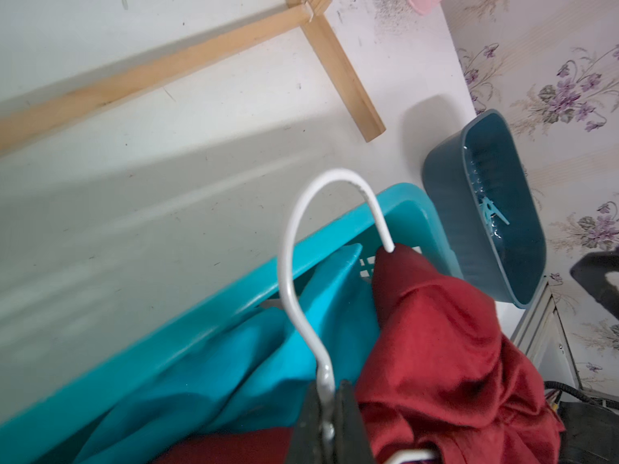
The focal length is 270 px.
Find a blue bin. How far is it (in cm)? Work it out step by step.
Position in the image: (503, 277)
Edge pixels: (458, 132), (518, 306)
Span in pixels = √((518 − 458)² + (306 − 132)²) = 184 px
Actual span ≈ 21.9 cm
Depth = focal length × actual span ÷ span in pixels = 270 × 21.9 ÷ 184 = 32.1 cm
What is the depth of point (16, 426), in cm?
7.6
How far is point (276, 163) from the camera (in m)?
0.25
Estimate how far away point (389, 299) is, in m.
0.15
